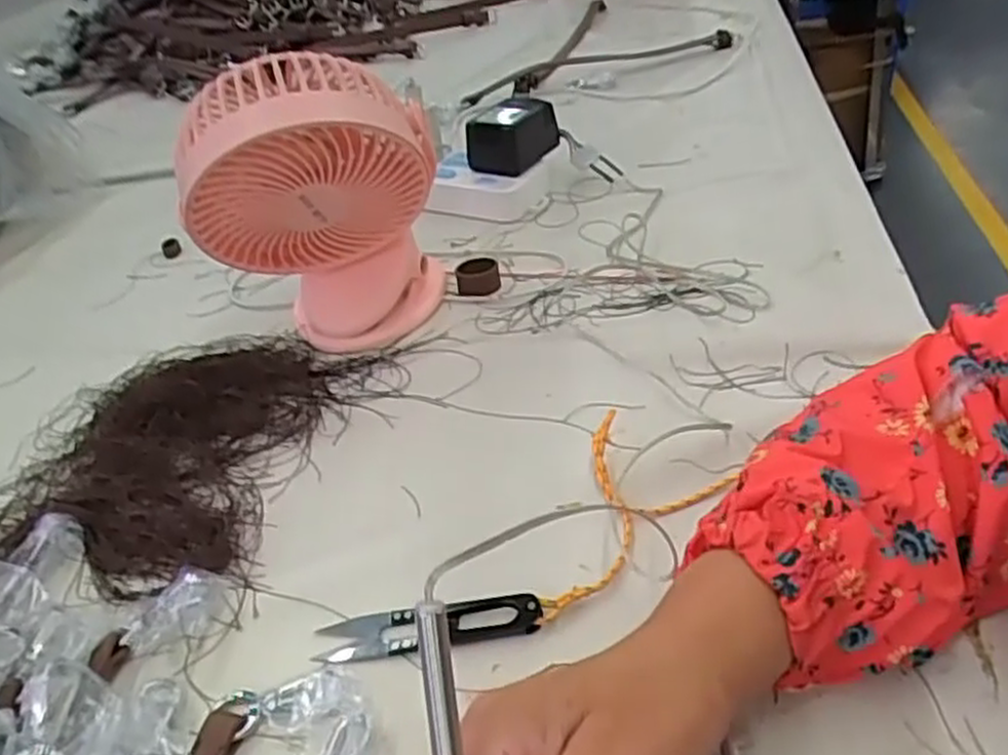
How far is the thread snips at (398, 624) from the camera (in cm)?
35.9
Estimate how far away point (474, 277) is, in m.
0.56
